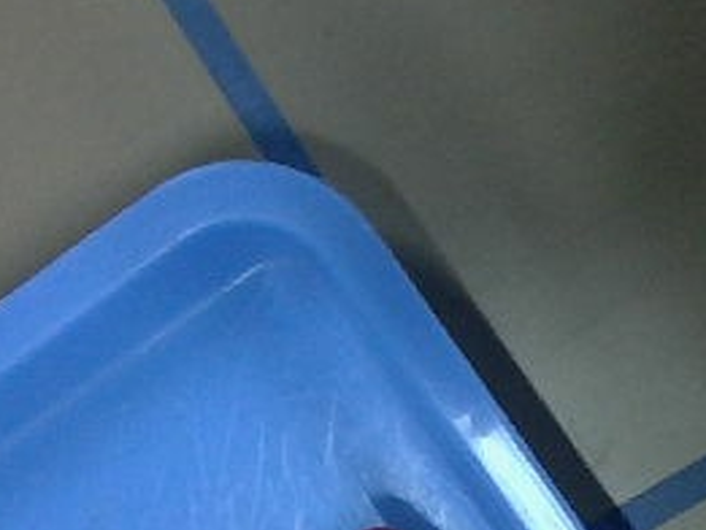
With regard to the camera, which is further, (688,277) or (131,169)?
(131,169)

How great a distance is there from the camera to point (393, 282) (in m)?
0.293

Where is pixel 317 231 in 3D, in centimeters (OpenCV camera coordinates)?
(-0.8, -0.8, 29.6)

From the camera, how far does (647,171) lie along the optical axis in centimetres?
31.0

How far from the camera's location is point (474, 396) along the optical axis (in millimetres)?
293

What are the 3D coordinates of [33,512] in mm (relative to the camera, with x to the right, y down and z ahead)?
(-84, 66, 343)

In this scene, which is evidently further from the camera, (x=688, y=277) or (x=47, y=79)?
(x=47, y=79)

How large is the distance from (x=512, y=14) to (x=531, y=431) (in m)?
0.104

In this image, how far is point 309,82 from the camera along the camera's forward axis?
1.064 ft

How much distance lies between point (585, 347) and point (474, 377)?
0.039m

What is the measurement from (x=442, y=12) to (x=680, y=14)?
58 millimetres

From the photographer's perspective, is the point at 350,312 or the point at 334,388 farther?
the point at 334,388

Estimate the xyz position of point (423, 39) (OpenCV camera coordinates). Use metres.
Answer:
(0.018, -0.055, 0.319)

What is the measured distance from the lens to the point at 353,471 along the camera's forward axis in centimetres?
32.7

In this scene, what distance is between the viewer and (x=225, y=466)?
0.333 metres

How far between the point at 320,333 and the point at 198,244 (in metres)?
0.041

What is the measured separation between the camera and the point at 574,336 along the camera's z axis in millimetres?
316

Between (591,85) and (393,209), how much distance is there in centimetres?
5.8

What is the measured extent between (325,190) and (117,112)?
6.9 cm

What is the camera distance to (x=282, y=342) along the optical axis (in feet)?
1.076

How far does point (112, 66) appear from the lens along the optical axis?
1.093ft
